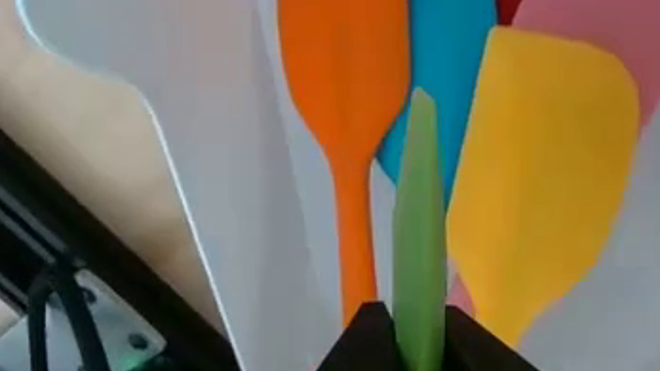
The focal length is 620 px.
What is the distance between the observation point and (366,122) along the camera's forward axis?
163 millimetres

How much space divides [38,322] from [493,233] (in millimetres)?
215

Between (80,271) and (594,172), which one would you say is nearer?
(594,172)

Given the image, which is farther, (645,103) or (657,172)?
(657,172)

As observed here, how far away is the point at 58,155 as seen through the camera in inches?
9.70

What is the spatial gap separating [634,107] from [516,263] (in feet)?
0.148

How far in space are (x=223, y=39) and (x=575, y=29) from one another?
0.095m

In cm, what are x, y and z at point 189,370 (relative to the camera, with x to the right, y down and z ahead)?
(-5.8, 7.7, 25.4)

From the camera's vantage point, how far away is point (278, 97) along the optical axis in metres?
0.192

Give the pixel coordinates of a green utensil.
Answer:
[415, 214]

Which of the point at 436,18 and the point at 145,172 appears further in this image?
the point at 145,172

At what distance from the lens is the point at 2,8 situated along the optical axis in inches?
8.24

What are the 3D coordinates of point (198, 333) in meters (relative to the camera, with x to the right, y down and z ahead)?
(-0.057, 0.065, 0.267)

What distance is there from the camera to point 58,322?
27.8cm

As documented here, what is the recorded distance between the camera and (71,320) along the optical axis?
0.242 m

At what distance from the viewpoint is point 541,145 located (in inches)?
5.57

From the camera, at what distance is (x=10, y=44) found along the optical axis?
21.7 cm
